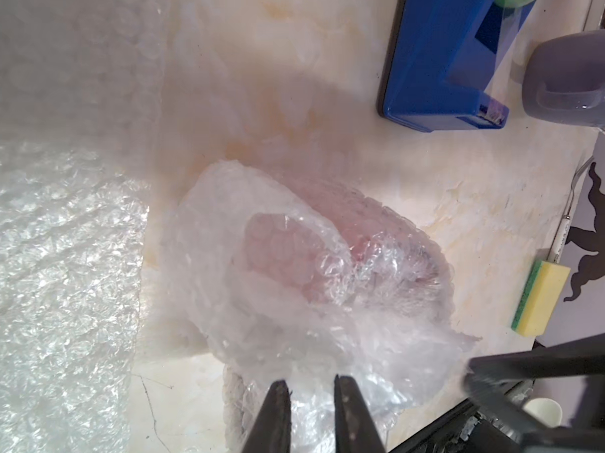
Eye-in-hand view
**Is it the spot at pixel (14,125) or the spot at pixel (462,435) that's closer to the camera?
[A] the spot at pixel (462,435)
[B] the spot at pixel (14,125)**
B

**Need to know the nearer one: the spot at pixel (504,110) or the spot at pixel (548,120).
[A] the spot at pixel (548,120)
[B] the spot at pixel (504,110)**
B

**Now find how far the spot at pixel (37,297) is from the spot at pixel (548,120).
[A] 0.441 m
[B] 0.230 m
[C] 0.846 m
[D] 0.120 m**
A

**What is the distance between the camera and the spot at pixel (37,297)?
[A] 0.072 m
[B] 0.141 m
[C] 0.037 m
[D] 0.277 m**
B

**From the camera's point of view, which is nearer: the spot at pixel (65,159) or the spot at pixel (169,206)?
[A] the spot at pixel (65,159)
[B] the spot at pixel (169,206)**
A

**how far is the spot at pixel (504,110) from the spot at pixel (14,125) in real life
[A] 0.246 m
[B] 0.423 m**
A

**Estimate the true distance between the spot at pixel (462,435) and the spot at pixel (169,206).
[A] 0.503 m
[B] 2.252 m
[C] 1.065 m
[D] 0.238 m**
A

